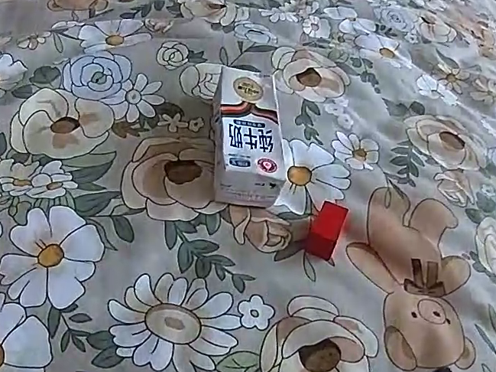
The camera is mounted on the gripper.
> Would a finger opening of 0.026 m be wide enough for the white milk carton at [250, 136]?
nope
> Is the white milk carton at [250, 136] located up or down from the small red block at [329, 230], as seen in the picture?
up
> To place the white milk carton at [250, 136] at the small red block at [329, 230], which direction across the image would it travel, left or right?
right
